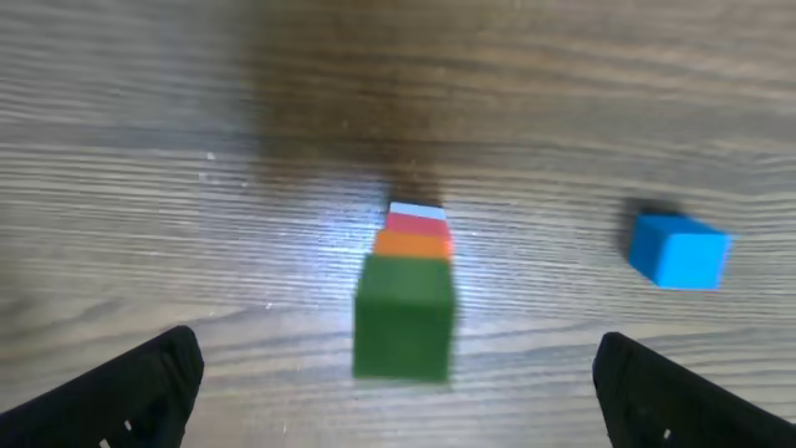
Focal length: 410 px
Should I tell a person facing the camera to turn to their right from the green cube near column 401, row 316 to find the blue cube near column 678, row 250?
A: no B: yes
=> A
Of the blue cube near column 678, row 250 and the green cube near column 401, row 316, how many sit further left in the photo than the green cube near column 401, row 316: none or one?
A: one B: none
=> B
